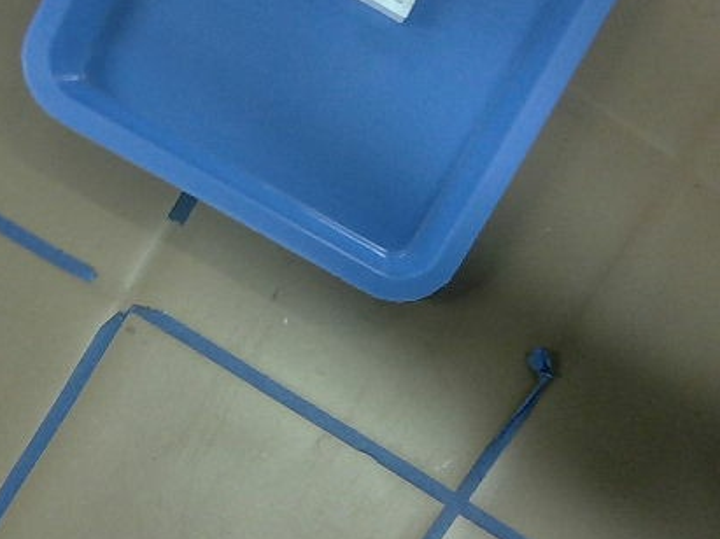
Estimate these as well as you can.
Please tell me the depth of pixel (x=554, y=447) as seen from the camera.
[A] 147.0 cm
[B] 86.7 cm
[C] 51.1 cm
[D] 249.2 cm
C
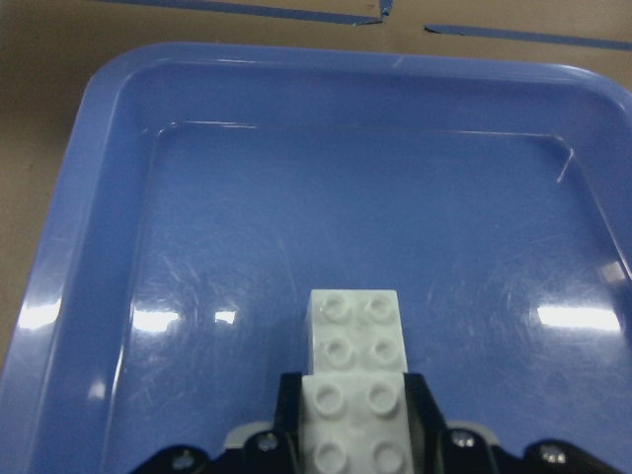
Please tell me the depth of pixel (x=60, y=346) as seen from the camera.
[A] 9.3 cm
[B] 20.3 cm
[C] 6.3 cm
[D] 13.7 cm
D
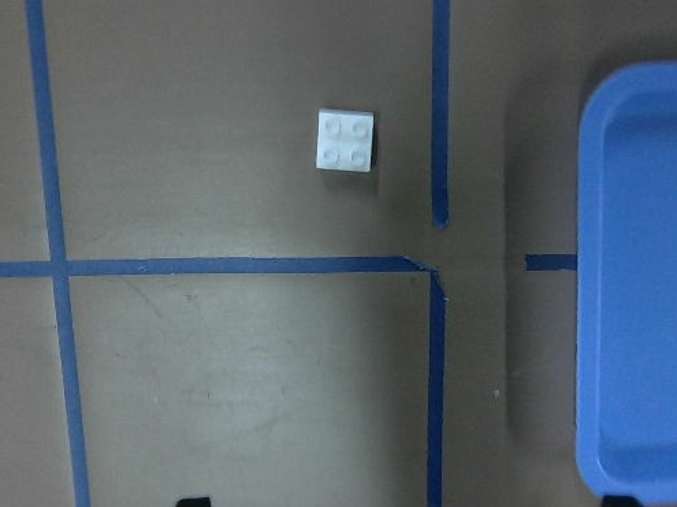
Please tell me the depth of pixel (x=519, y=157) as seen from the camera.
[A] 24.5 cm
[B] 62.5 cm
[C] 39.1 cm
C
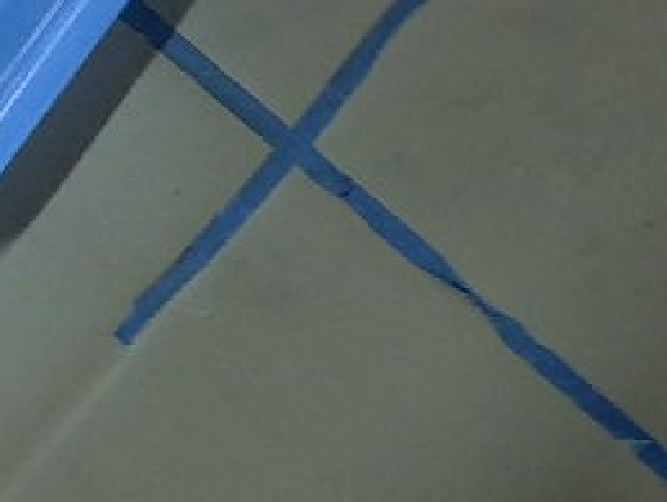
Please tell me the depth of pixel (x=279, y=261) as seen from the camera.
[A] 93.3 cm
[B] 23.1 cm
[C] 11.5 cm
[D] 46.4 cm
D
